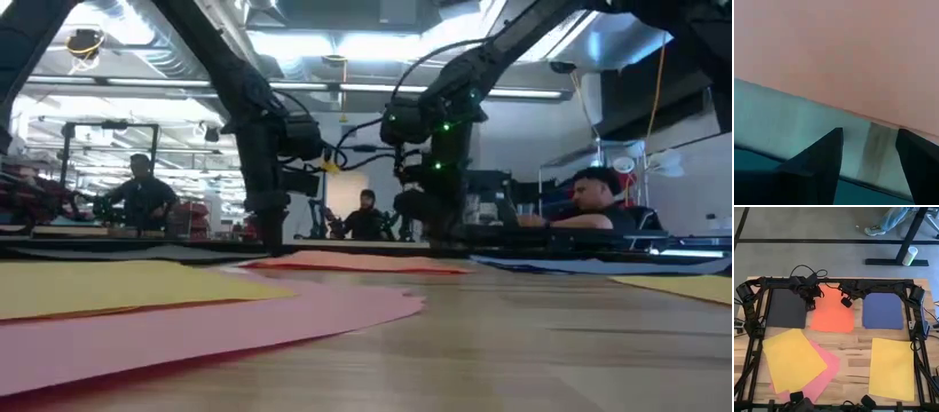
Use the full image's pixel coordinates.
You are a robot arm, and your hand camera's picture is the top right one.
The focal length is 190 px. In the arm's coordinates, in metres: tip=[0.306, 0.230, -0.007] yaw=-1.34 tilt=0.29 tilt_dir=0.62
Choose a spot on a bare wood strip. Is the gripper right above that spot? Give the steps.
Bare wood strip: pixel (785, 123)
Spot straight below the gripper: (871, 136)
Gap right in the image ~ -0.050 m
Gap up in the image ~ 0.009 m
Image right, in the arm's axes = (cos(yaw), sin(yaw)) = (cos(-1.34), sin(-1.34)) = (0.229, -0.973)
Image up, in the arm's axes = (-sin(yaw), cos(yaw)) = (0.973, 0.229)
Move = gap right * image right + gap up * image up = -0.050 * (0.229, -0.973) + 0.009 * (0.973, 0.229) = (-0.003, 0.051) m
Target = tip + move = (0.306, 0.230) + (-0.003, 0.051) = (0.303, 0.281) m
Length of the move = sqrt((-0.003)**2 + 0.051**2) = 0.051 m
Lined up (within 0.02 m)? 0.051 >= 0.02, so no
